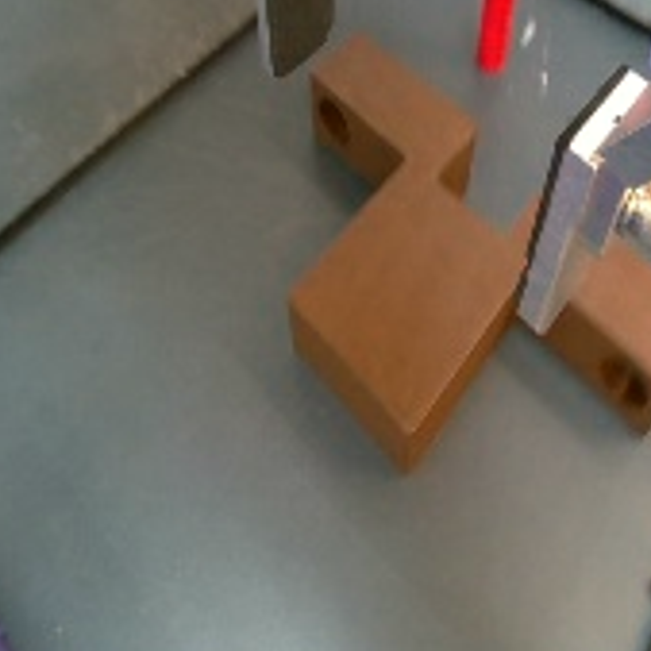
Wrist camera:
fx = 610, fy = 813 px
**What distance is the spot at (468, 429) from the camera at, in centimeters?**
23 cm

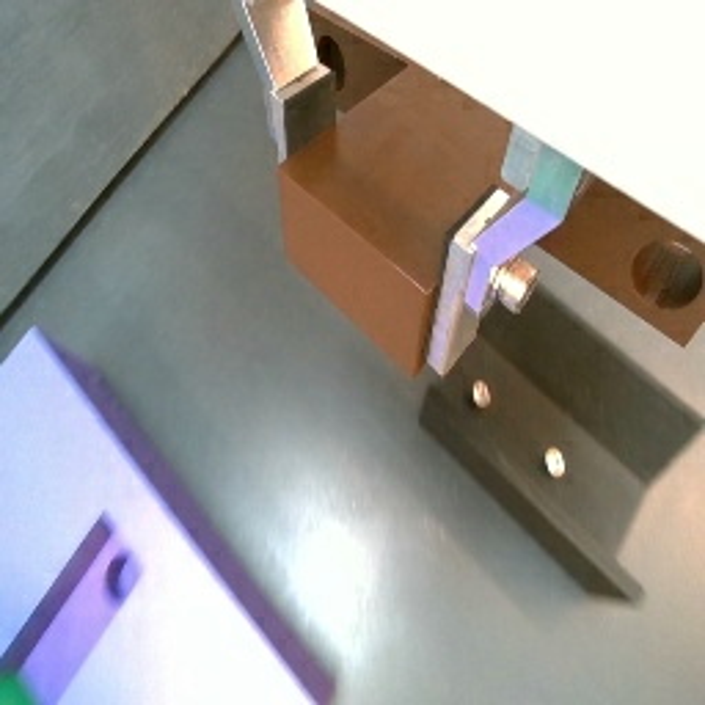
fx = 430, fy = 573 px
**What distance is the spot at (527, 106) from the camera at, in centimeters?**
7 cm

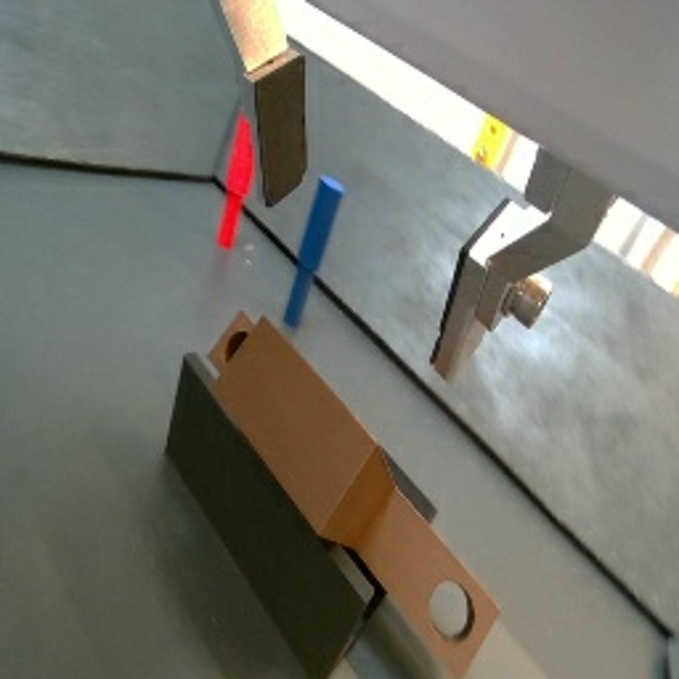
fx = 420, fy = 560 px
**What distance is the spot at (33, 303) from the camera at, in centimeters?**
25 cm

